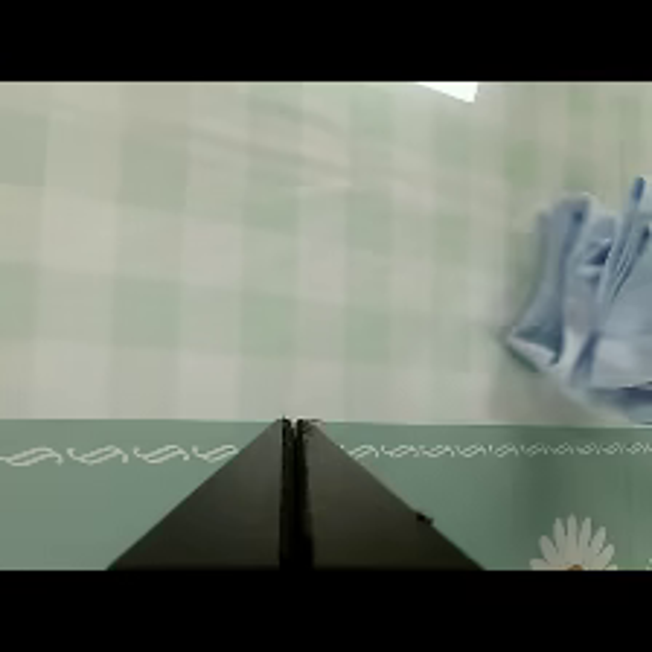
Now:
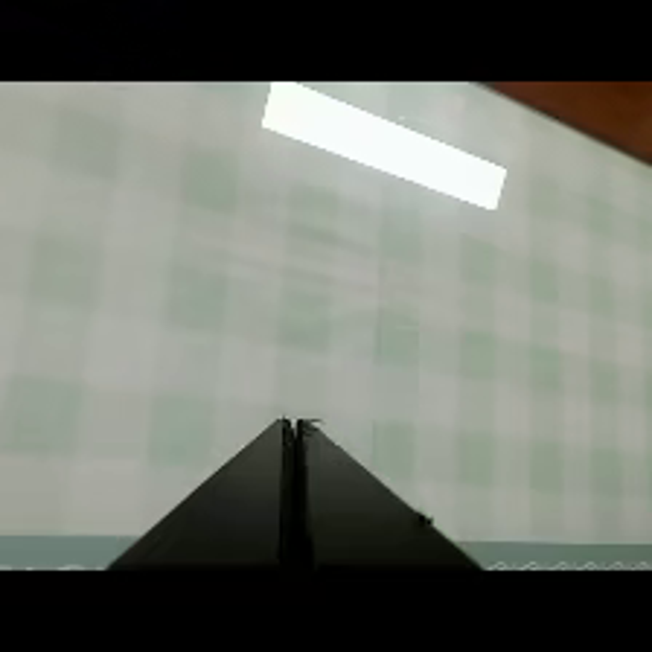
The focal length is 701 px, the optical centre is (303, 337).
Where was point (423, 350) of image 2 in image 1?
[395, 235]
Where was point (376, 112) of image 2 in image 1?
out of view
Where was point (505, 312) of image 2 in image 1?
[478, 196]
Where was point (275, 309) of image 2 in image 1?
[241, 192]
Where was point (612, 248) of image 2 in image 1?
[590, 130]
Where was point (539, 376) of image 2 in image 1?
[511, 262]
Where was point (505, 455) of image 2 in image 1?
[474, 340]
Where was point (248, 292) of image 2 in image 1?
[214, 174]
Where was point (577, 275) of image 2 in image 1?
[554, 157]
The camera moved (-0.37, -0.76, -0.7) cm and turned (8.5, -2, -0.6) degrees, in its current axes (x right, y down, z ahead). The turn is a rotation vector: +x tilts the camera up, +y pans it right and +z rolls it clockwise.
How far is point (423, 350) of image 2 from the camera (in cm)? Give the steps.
Match in image 1: (395, 235)
Lens distortion: small
Corrected for the turn = (395, 235) rotated by (-8.5, 2, 0.6) degrees = (419, 341)
Parallax in y = 341 - 350 = -9 px, too small to triangulate
Depth by eye ≈ 50.8 cm
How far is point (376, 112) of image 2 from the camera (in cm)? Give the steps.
Match in image 1: out of view, so can't triangulate
Depth by eye ≈ 52.1 cm
